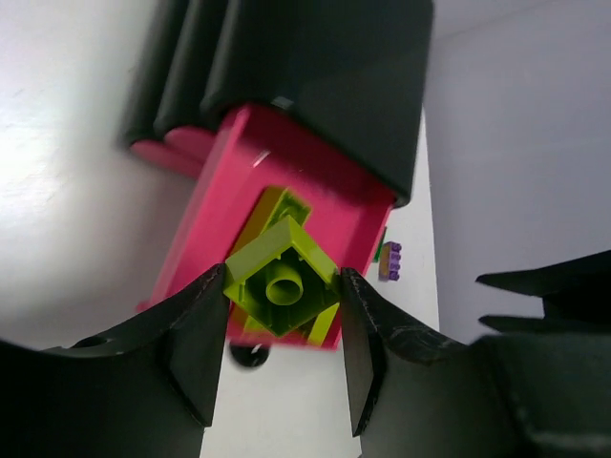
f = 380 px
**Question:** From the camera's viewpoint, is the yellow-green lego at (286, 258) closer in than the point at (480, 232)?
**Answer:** Yes.

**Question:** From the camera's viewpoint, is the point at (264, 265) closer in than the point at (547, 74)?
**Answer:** Yes.

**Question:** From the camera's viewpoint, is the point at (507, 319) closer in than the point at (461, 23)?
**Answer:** Yes.

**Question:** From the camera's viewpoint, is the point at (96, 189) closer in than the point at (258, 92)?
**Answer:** No.

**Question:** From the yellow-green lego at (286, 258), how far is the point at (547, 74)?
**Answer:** Approx. 733 millimeters.

